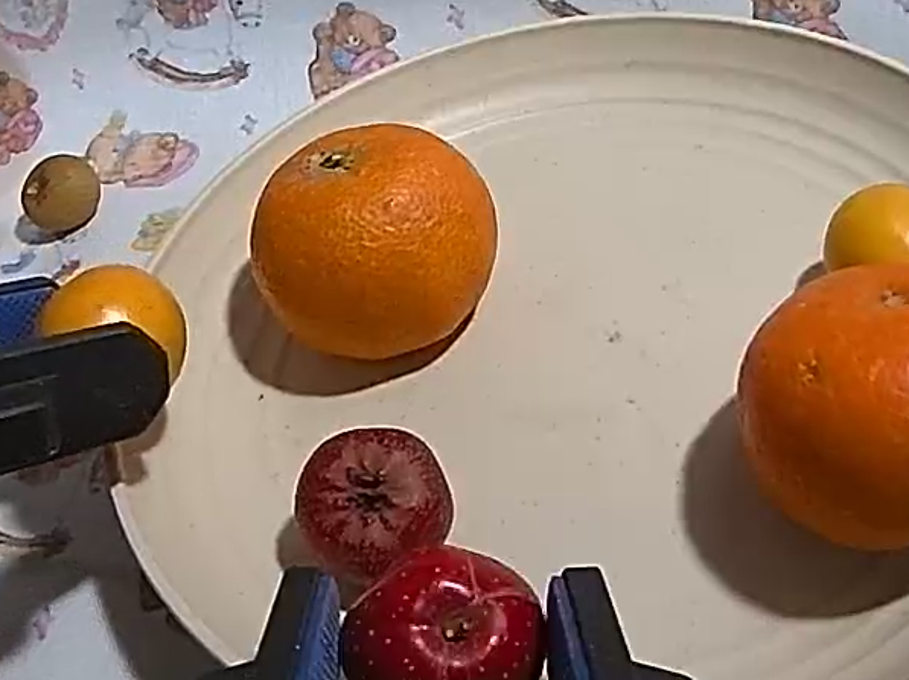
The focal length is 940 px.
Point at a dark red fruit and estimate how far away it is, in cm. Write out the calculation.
Pixel: (370, 496)
Edges: (305, 538), (438, 461)
Size in pixels = √((438 - 305)² + (538 - 461)²) = 154 px
Actual size ≈ 2.5 cm
Depth = focal length · actual size / size in pixels = 940 · 2.5 / 154 = 15.3 cm
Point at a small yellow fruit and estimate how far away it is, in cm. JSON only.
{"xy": [893, 230], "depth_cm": 16.0}
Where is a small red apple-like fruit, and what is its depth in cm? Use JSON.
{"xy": [443, 641], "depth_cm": 11.4}
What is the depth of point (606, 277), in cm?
19.7
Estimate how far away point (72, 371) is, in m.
0.131
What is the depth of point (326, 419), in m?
0.188
